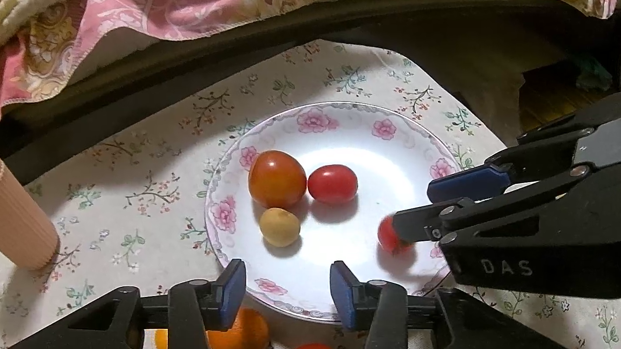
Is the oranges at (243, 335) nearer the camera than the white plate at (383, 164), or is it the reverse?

It's the oranges.

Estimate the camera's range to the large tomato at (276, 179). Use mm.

Its depth is about 219 mm.

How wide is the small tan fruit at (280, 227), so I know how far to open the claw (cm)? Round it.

About 3 cm across.

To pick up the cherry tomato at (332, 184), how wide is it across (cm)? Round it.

Around 4 cm across.

